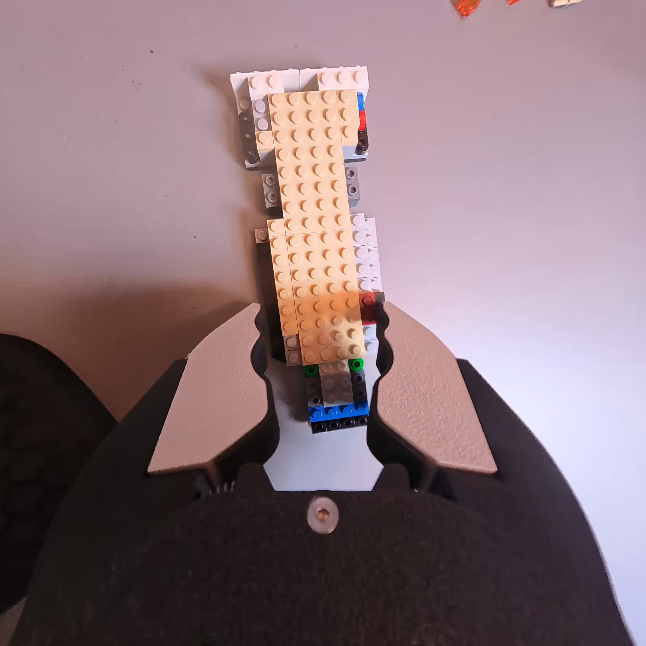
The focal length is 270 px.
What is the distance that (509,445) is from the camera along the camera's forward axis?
0.215ft

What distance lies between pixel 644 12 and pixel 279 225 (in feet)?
0.81

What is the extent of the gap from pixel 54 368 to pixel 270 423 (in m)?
0.14

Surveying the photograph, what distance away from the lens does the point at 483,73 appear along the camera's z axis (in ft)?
0.50

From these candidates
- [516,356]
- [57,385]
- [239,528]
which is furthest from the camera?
[516,356]

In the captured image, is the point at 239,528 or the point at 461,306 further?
the point at 461,306

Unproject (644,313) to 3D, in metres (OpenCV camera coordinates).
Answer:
(0.201, -0.006, 0.171)

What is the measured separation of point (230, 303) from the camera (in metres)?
0.15

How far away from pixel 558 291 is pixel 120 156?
257mm

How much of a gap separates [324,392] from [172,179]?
0.451 feet

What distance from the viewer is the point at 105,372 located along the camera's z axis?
5.87 inches

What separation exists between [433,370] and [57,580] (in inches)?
3.67

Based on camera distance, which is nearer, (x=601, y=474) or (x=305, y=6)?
(x=305, y=6)

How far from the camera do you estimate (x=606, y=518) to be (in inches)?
7.03

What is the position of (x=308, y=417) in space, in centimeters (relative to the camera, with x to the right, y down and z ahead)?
(-0.8, 5.5, 16.0)

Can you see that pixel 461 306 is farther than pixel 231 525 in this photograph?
Yes

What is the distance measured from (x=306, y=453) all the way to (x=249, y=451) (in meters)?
0.10

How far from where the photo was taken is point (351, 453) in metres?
0.16

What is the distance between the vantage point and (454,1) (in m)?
0.15

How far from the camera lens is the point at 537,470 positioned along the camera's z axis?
6.0 cm

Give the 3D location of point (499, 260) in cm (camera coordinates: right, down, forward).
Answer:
(10.5, -3.7, 16.2)

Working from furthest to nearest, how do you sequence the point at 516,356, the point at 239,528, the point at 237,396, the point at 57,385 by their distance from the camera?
the point at 516,356 → the point at 57,385 → the point at 237,396 → the point at 239,528

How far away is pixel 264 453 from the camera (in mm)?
74
